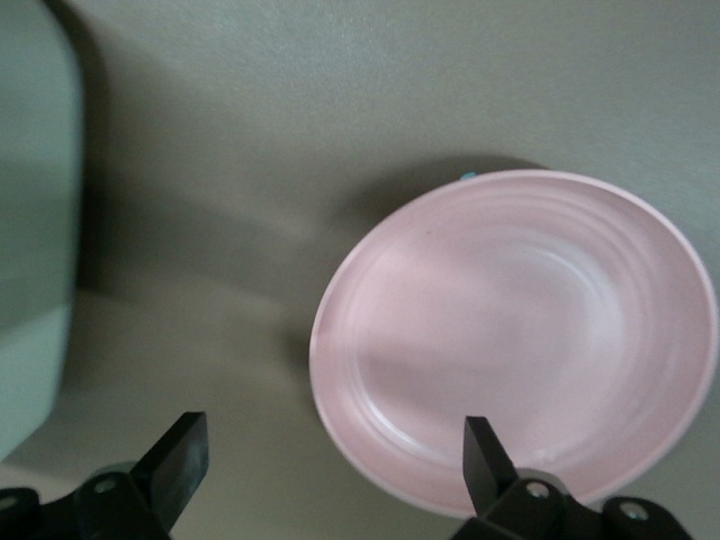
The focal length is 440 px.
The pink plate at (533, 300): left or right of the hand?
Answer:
right
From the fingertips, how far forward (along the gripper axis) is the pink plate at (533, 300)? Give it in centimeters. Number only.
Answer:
7.1
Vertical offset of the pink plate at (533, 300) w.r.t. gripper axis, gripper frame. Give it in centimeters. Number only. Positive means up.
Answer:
4.2
